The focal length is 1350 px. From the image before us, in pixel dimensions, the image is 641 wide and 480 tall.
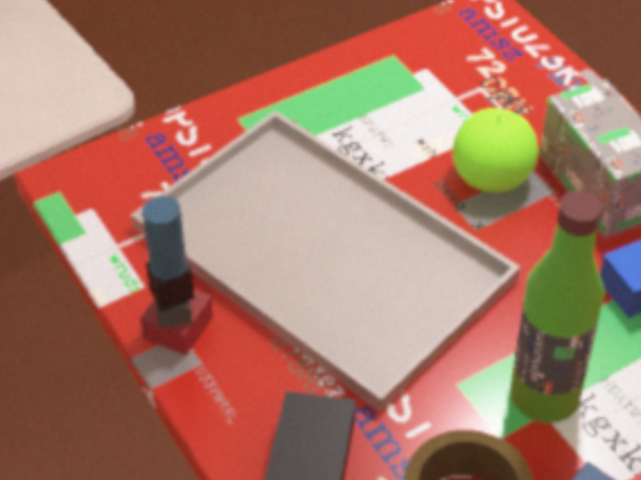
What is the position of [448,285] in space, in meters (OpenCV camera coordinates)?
(0.114, 0.040, 1.217)

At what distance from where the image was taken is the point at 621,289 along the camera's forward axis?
118.6 centimetres

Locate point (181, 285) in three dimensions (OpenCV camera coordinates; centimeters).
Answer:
(-11.4, 3.7, 112.8)

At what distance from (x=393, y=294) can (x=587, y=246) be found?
265 mm

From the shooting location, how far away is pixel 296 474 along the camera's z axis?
3.470 feet

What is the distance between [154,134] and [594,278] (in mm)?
520

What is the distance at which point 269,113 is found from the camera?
1370mm

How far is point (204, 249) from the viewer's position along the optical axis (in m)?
1.247

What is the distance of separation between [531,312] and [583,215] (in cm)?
10.8

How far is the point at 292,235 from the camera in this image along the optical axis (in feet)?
4.125

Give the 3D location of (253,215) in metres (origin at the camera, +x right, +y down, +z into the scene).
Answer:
(-0.062, -0.023, 1.274)

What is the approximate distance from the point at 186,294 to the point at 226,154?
0.713 feet

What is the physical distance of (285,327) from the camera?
116.8 cm

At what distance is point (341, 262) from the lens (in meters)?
1.235

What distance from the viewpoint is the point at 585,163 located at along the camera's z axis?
124.2 cm

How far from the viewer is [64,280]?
8.073 ft
